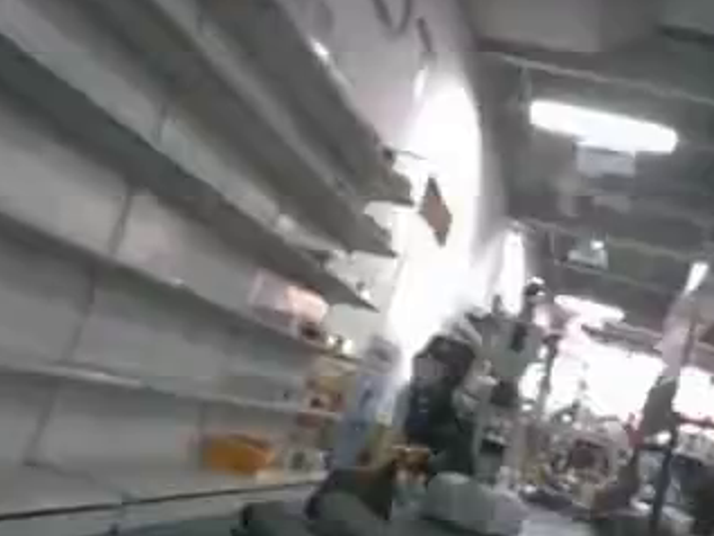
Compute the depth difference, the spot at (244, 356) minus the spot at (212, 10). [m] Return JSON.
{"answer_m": 0.94}
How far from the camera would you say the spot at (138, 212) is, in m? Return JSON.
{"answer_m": 2.62}
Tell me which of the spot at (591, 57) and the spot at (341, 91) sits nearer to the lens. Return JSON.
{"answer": "spot at (341, 91)"}
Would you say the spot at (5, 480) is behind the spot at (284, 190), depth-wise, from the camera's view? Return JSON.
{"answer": false}
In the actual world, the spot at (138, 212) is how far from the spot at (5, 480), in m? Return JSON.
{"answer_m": 0.89}
